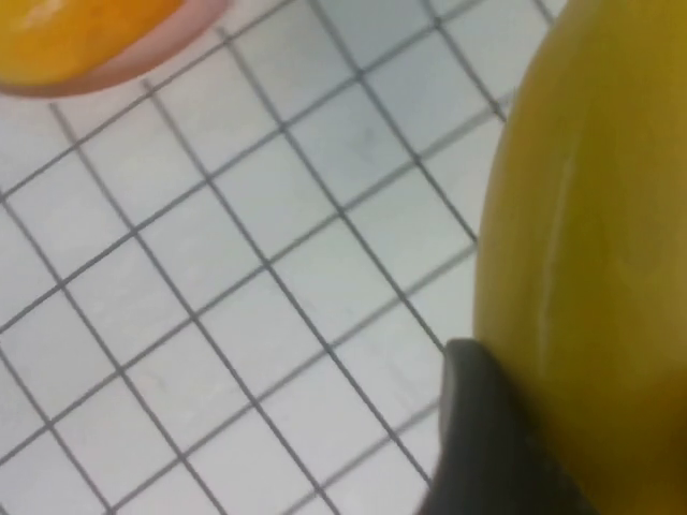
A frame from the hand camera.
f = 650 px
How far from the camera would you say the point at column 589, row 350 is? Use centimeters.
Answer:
about 8.2 cm
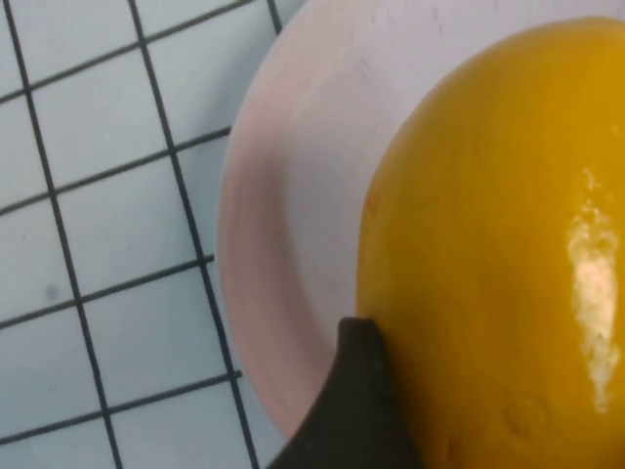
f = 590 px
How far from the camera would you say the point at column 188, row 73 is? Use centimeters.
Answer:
about 23.3 cm
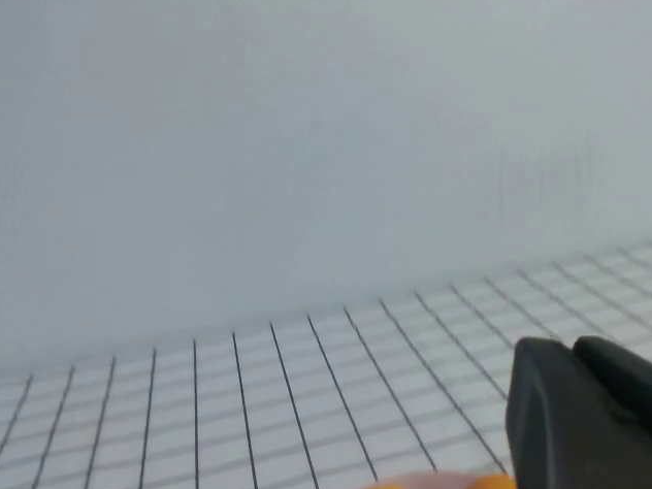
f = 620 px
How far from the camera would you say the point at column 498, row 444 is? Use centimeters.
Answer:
about 48.4 cm
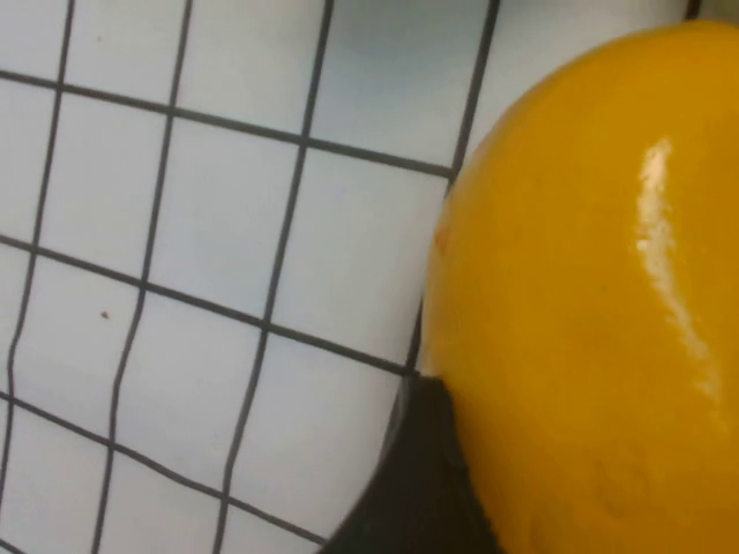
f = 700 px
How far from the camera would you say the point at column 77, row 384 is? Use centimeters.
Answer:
about 23.5 cm
